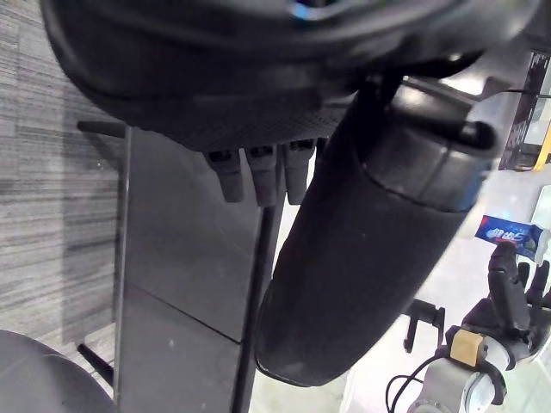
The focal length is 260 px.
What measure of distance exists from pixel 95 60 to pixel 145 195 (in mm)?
571

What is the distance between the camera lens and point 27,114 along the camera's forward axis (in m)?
0.64

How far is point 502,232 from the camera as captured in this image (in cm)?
42.1

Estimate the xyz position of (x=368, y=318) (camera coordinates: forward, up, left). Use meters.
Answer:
(0.060, -0.023, -0.018)

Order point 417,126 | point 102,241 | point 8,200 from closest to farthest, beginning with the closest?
1. point 417,126
2. point 8,200
3. point 102,241

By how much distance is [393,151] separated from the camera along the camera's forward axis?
0.143 feet

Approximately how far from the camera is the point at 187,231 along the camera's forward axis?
1.628 ft

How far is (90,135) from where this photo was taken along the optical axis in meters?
0.78

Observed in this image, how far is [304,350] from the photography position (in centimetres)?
6.7

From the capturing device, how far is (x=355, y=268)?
0.178ft

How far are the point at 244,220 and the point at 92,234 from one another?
703 millimetres

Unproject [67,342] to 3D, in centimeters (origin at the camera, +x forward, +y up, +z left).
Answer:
(86.0, -41.6, 73.5)

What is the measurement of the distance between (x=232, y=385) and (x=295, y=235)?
0.52 metres

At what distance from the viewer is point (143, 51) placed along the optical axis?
44 millimetres

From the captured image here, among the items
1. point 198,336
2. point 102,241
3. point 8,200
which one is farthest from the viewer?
point 102,241

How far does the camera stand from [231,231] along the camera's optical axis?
44.8 centimetres

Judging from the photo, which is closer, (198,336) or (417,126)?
(417,126)

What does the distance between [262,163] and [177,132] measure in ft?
0.25

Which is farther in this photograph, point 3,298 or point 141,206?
point 3,298

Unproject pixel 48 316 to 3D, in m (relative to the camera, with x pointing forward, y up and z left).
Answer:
(0.790, -0.302, 0.734)

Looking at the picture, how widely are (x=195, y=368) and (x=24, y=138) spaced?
0.71 m

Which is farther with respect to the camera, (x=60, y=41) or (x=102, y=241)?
(x=102, y=241)

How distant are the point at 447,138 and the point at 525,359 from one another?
19.23 inches
